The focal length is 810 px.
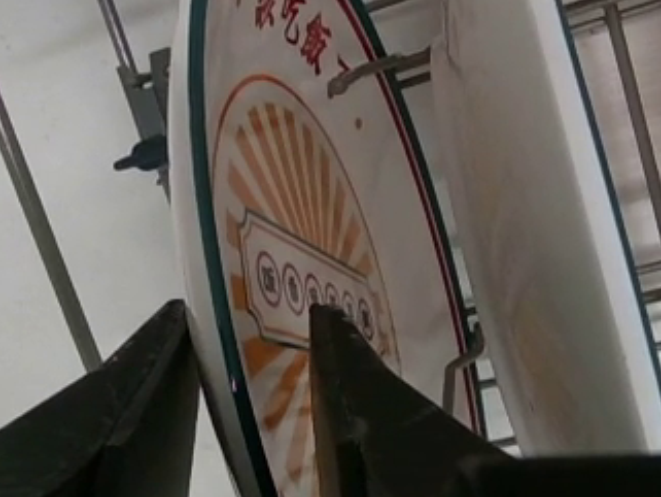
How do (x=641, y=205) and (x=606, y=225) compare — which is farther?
(x=641, y=205)

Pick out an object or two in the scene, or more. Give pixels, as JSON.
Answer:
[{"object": "plain white plate", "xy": [546, 199]}]

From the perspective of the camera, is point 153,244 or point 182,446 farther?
point 153,244

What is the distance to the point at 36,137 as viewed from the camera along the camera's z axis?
13.61 inches

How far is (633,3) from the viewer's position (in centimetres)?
29.4

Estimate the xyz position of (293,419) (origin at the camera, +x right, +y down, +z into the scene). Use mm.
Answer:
(-7, 32, 153)

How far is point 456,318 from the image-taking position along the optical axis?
0.26 m

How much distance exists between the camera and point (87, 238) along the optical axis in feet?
1.15

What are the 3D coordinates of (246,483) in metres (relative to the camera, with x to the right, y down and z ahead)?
(-0.013, 0.035, 0.120)

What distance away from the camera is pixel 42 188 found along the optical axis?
0.35 metres

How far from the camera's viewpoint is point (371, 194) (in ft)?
0.72

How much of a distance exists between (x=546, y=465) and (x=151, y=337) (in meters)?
0.09

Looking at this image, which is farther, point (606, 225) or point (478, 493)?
point (606, 225)

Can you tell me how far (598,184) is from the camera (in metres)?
0.14

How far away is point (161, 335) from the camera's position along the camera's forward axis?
0.400 ft

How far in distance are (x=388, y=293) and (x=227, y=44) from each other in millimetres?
91

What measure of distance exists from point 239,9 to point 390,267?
89mm

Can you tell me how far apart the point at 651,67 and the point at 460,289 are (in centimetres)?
11.6
